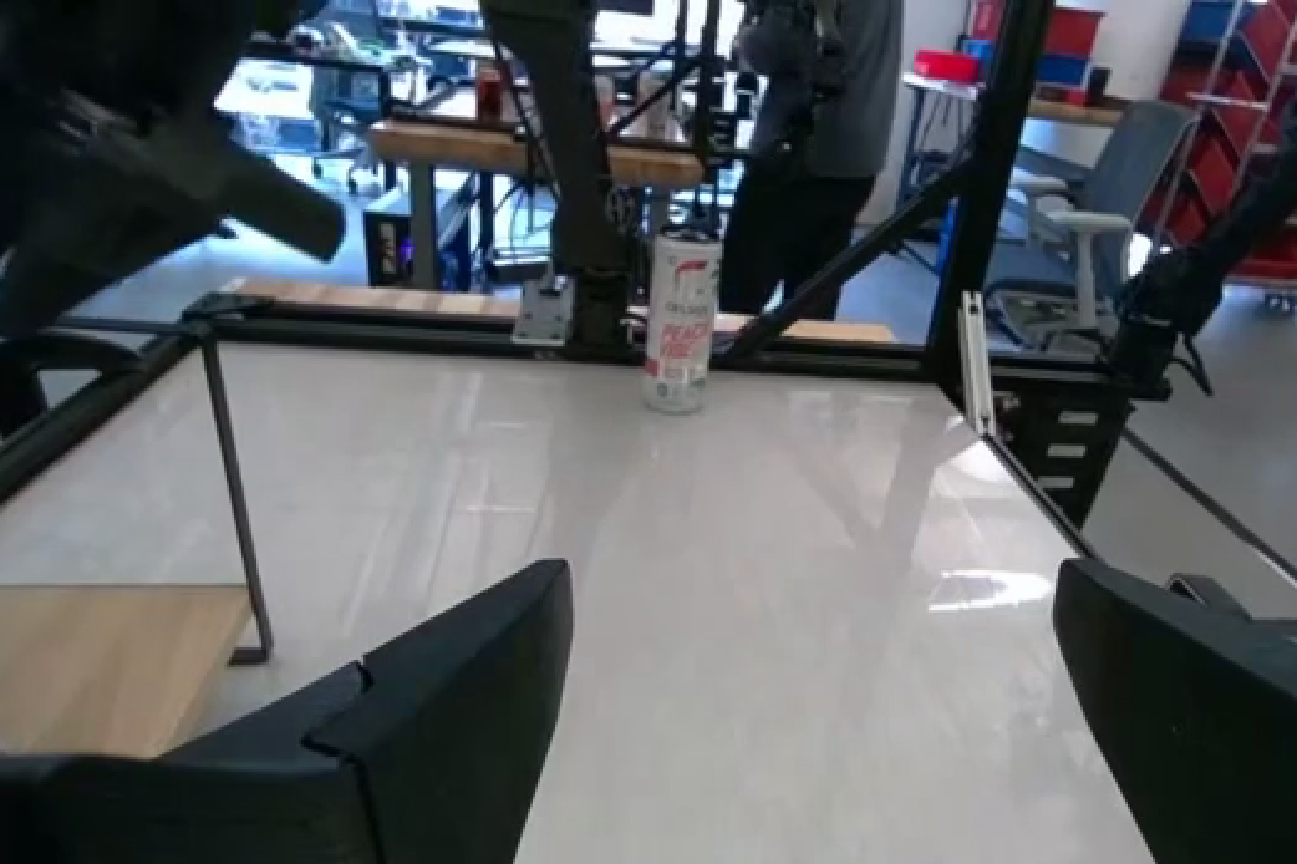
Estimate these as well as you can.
real length of the white can seen at (688, 252) (cm): 16.9
the white can seen at (688, 252)_width (cm): 5.5
camera depth of the white can seen at (688, 252) (cm): 67.9
